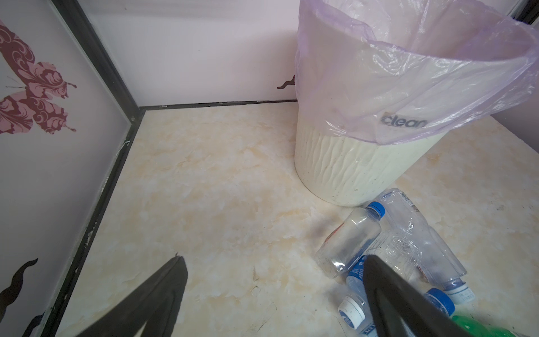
If you had to point to where the green bottle located at (470, 324) is, would you point right or left of centre? Right.
Camera's view: is rightward or leftward the way to push the blue-capped bottle located at (347, 242) so it ends up touching the green bottle located at (470, 324)? Rightward.
Pushing the bag located at (405, 69) rightward: does that bring it nearer the image centre? No.
